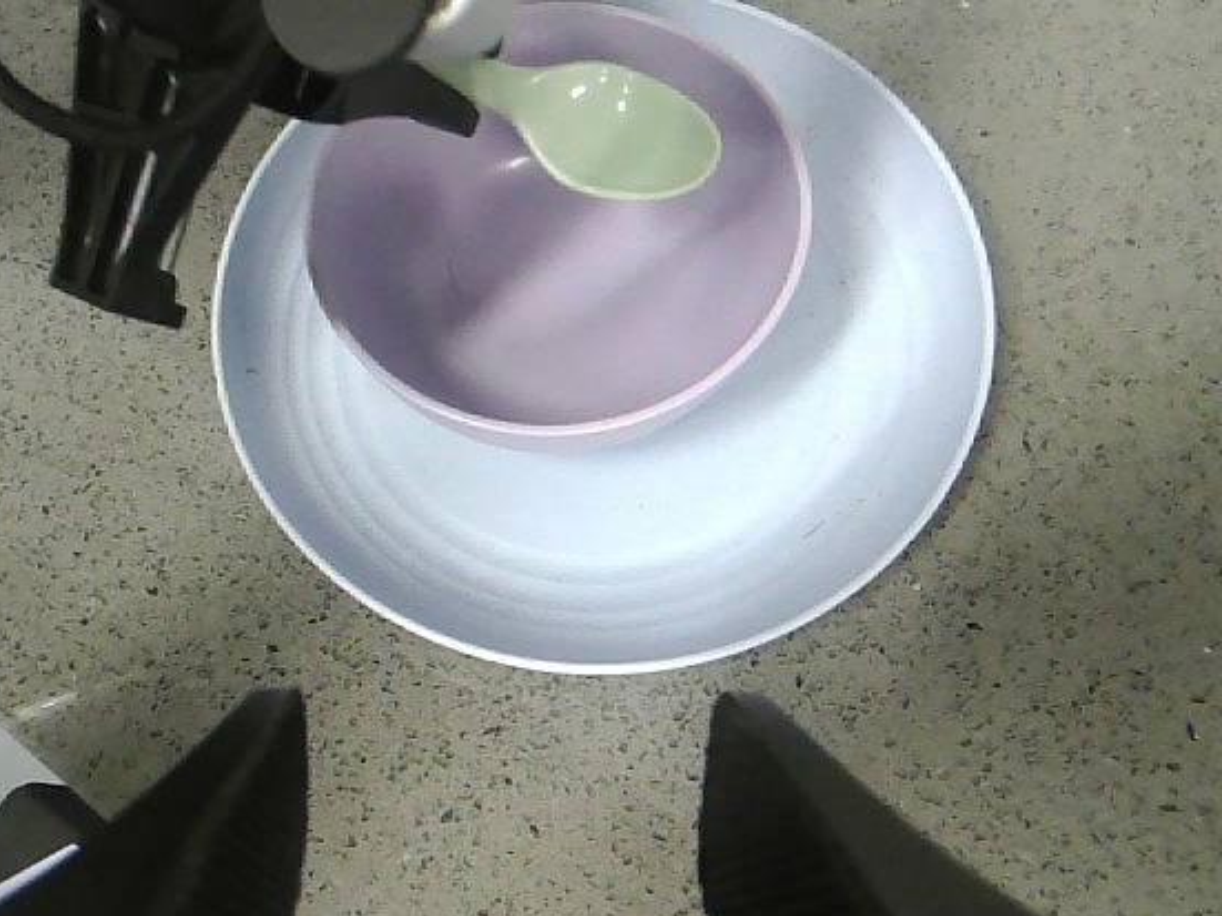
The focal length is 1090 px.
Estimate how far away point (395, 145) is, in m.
0.319
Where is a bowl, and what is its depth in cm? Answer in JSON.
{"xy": [544, 316], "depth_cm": 33.9}
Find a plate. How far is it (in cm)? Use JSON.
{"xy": [686, 544], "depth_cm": 31.4}
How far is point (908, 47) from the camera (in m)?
0.384
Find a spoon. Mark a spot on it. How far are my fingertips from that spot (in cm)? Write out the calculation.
Where the fingertips would meet: pixel (511, 766), depth ~ 12.0 cm
Spoon: pixel (617, 134), depth ~ 28.1 cm
Forward = object depth - fingertip depth = 28.1 - 12.0 = 16.1 cm
Right of the fingertips ~ 2.7 cm
Down from the fingertips ~ -12.2 cm
Distance = sqrt(forward**2 + right**2 + down**2) = sqrt(16.1**2 + 2.7**2 + (-12.2)**2) = 20.4 cm
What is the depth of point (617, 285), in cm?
33.9
